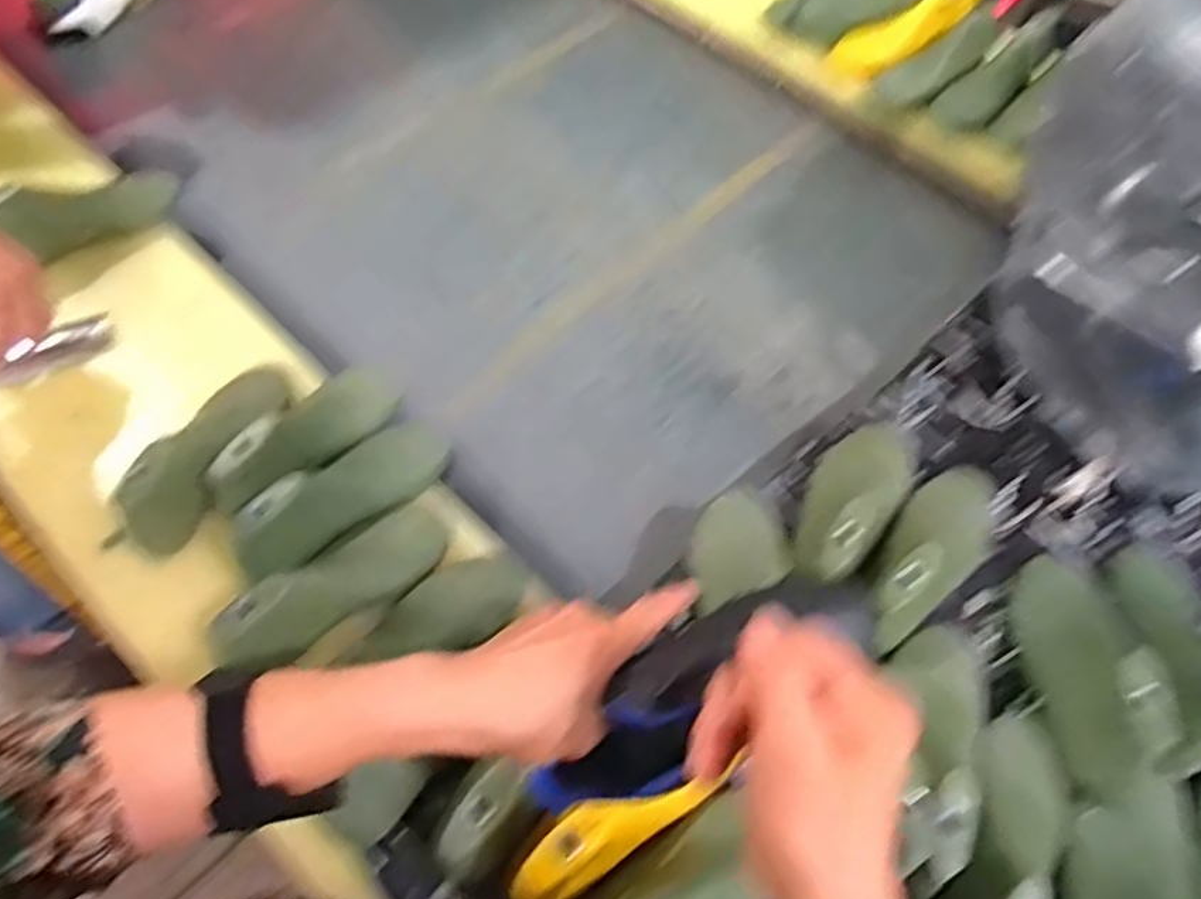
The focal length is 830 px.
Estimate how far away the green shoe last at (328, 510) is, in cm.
69.3
